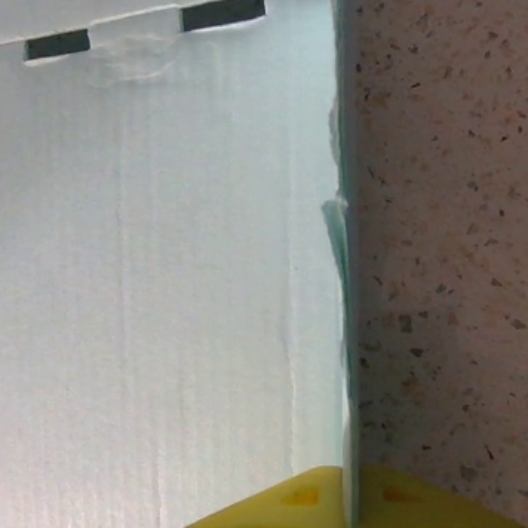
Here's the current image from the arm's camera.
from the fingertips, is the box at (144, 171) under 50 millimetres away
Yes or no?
no
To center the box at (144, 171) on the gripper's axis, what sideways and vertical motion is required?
53 millimetres left, 32 millimetres up
